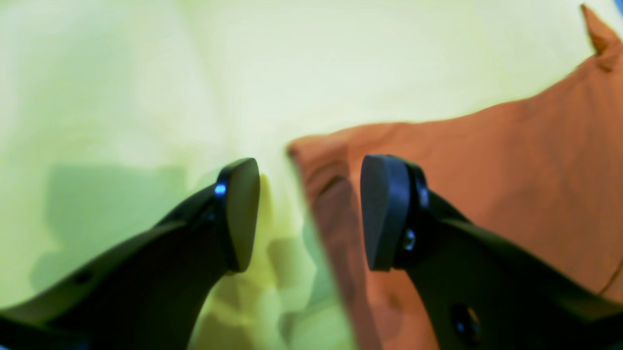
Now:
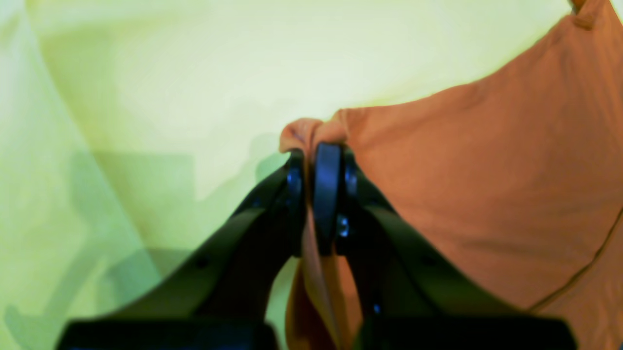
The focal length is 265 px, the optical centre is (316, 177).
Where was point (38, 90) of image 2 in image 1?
out of view
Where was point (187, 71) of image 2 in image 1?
out of view
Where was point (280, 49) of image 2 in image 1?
out of view
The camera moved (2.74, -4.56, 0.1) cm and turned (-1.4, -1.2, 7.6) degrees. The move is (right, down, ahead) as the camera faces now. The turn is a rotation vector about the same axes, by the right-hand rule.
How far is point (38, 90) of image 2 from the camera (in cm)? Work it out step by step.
Match in image 1: out of view, so can't triangulate
Depth: about 11.4 cm
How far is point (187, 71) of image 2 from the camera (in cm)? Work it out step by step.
Match in image 1: out of view, so can't triangulate
Depth: about 13.5 cm
